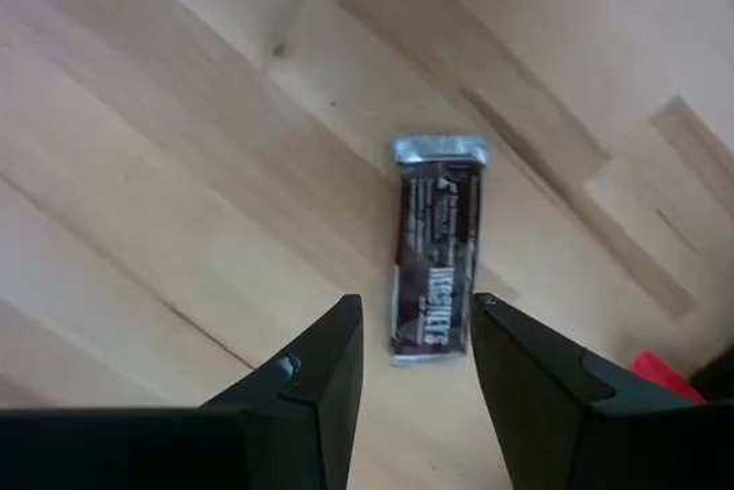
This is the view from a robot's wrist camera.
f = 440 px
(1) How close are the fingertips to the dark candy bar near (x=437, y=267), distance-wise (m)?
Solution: 0.048 m
